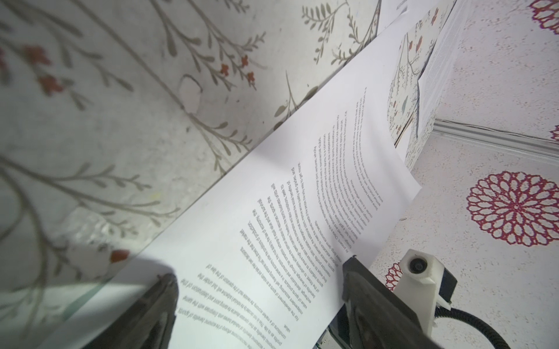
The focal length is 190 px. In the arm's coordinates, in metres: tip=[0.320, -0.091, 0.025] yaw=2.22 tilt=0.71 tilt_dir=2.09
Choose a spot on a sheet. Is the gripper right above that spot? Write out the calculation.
Sheet: pixel (309, 204)
Spot straight below the gripper: (232, 249)
Error right in the picture ≈ 0.075 m
Error up in the picture ≈ -0.010 m, ignoring height (the point only appears above the landing spot because of the viewpoint)
Picture right, in the arm's axes = (cos(yaw), sin(yaw)) = (cos(2.22), sin(2.22)) = (-0.605, 0.797)
Picture up, in the arm's axes = (-sin(yaw), cos(yaw)) = (-0.797, -0.605)
Move = error right · picture right + error up · picture up = 0.075 · (-0.605, 0.797) + (-0.010) · (-0.797, -0.605) = (-0.037, 0.066) m
Target = tip + move = (0.320, -0.091) + (-0.037, 0.066) = (0.283, -0.025) m
Length of the move = √((-0.037)² + 0.066²) = 0.076 m
Lined up (within 0.02 m)? 0.076 ≥ 0.02, so no
